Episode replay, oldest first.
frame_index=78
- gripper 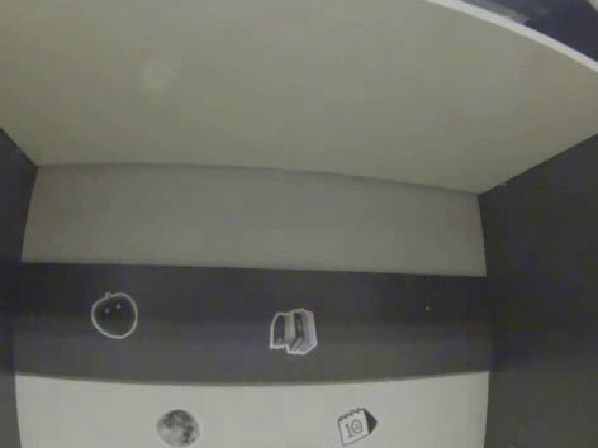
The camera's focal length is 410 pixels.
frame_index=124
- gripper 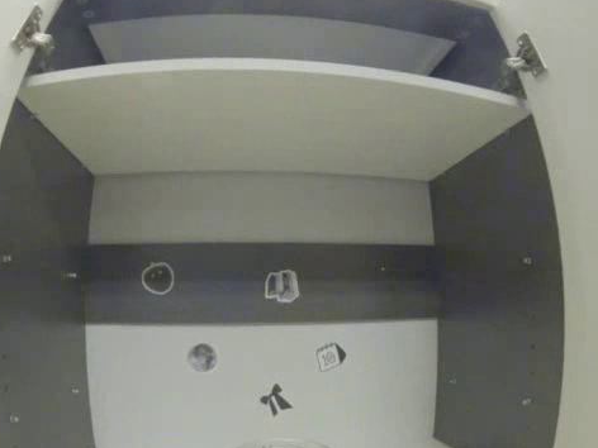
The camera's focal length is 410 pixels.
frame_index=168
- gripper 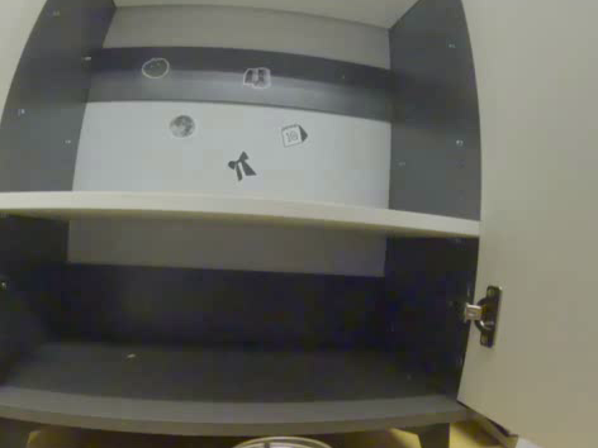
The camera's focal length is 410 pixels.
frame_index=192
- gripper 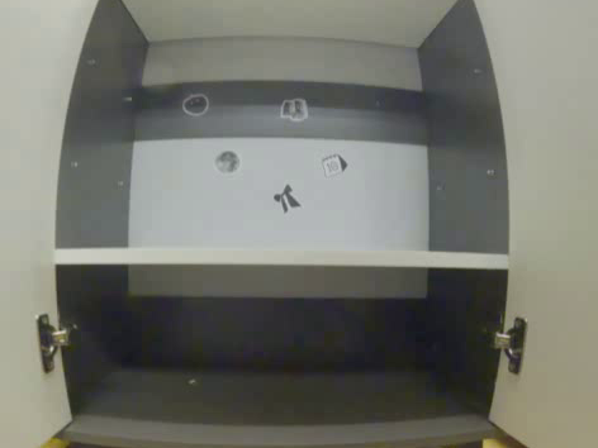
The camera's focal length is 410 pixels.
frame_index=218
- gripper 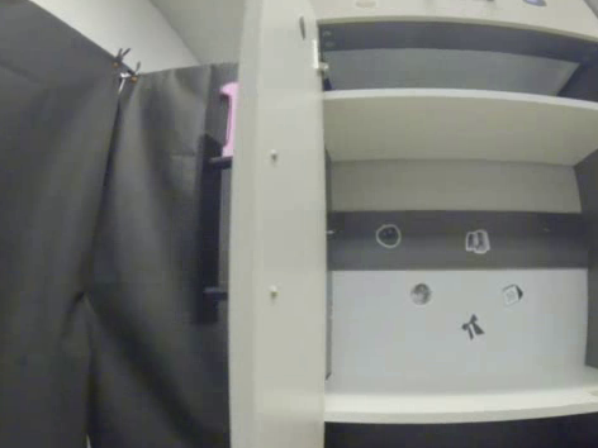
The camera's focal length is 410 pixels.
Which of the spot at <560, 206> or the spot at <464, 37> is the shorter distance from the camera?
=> spot at <464, 37>
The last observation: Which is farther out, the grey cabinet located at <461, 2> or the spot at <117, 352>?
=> spot at <117, 352>
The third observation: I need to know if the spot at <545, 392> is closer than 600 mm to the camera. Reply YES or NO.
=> YES
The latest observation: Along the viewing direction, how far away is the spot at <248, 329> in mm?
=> 225
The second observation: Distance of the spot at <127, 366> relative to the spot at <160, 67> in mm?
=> 441
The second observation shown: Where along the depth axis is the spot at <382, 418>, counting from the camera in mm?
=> 539
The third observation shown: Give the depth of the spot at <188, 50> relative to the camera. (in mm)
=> 644
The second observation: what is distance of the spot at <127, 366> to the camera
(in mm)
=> 501
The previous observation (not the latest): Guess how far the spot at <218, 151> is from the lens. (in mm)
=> 695
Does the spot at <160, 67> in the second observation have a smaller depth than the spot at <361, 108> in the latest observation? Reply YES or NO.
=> YES
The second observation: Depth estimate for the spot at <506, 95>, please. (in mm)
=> 383
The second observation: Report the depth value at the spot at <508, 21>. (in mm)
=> 390
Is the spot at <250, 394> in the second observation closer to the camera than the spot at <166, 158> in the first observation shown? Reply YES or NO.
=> NO
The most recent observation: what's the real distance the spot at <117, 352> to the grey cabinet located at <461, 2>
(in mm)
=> 1243
